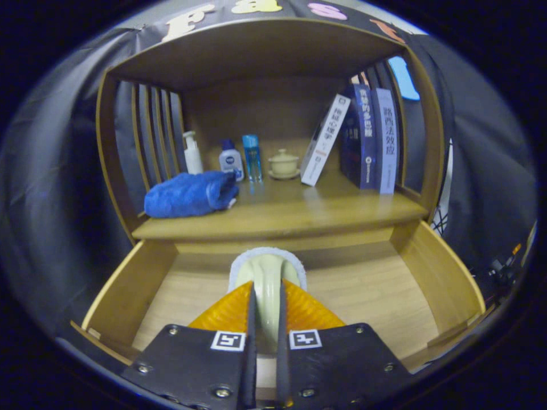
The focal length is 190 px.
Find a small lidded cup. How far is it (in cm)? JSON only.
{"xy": [283, 164], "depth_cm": 44.5}
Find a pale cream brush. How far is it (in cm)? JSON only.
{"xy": [266, 273], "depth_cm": 14.1}
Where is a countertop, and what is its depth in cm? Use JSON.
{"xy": [299, 213], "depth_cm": 29.3}
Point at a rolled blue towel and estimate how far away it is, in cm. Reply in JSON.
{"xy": [190, 195], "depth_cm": 29.3}
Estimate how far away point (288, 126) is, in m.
0.493
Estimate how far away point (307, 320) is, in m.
0.083
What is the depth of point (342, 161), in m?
0.481
